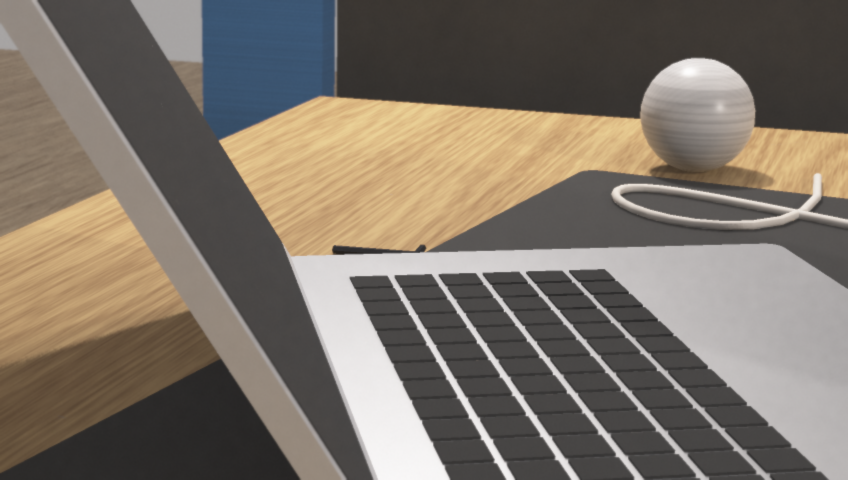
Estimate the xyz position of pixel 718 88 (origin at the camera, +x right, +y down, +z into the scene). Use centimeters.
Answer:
(16.8, -8.6, 94.0)

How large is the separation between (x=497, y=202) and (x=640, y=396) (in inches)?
13.49

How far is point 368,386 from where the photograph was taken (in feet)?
1.842

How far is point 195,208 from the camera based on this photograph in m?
0.420

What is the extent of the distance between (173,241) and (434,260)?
14.33 inches

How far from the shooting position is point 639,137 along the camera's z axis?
1078 millimetres

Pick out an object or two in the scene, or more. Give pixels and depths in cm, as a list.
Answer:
- hex key (352,250): 77.3 cm

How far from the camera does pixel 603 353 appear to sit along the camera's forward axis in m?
0.599

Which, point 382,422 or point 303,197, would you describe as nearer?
point 382,422

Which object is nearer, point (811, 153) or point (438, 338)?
point (438, 338)

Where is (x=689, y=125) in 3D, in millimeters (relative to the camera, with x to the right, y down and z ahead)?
(151, -65, 939)

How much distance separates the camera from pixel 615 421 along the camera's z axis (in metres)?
0.531

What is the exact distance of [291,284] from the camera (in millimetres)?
609

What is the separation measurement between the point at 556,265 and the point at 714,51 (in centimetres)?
51.5

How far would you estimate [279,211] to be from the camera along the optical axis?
857mm

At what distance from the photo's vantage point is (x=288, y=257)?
27.65 inches

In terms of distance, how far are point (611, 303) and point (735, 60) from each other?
22.32 inches

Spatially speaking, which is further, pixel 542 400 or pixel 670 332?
pixel 670 332
